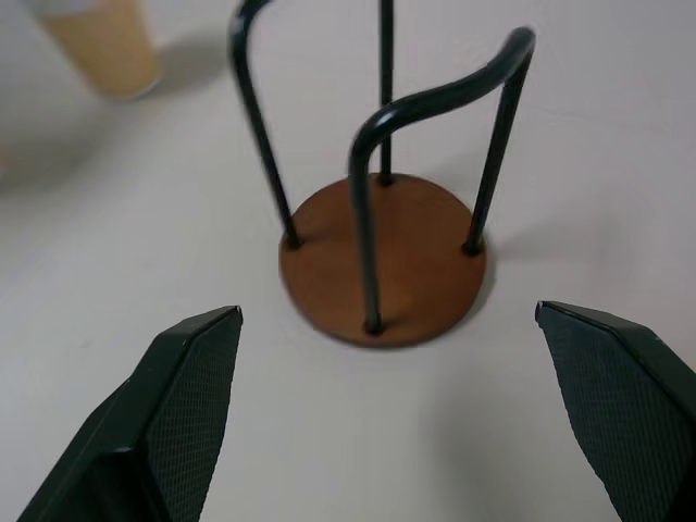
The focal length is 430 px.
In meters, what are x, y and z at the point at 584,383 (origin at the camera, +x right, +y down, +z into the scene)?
(0.047, 0.024, 0.083)

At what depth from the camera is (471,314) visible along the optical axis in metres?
0.205

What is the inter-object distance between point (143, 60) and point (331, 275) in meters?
0.219

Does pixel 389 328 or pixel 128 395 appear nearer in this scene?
pixel 128 395

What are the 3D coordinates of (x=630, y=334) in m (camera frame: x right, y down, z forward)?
(0.051, 0.013, 0.075)

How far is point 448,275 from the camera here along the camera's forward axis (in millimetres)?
212

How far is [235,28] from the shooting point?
0.134 metres

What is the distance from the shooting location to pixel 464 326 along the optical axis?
0.201m

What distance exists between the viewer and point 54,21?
263 millimetres

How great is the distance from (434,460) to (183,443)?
117 mm

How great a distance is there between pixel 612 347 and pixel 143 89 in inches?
13.44

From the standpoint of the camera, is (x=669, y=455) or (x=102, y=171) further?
(x=102, y=171)

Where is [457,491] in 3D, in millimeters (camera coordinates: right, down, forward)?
(39, 78, 146)

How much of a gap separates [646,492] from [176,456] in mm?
72

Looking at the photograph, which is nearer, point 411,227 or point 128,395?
point 128,395

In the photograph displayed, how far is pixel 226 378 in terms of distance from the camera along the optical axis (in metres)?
0.091

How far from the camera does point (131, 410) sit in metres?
0.061

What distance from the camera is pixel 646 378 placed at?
0.066 meters

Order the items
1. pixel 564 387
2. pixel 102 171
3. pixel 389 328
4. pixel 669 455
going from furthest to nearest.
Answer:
pixel 102 171 → pixel 389 328 → pixel 564 387 → pixel 669 455

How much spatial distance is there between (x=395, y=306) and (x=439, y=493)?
0.082m

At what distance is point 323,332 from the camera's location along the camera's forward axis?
0.205m

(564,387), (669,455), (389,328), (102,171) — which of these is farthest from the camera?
(102,171)
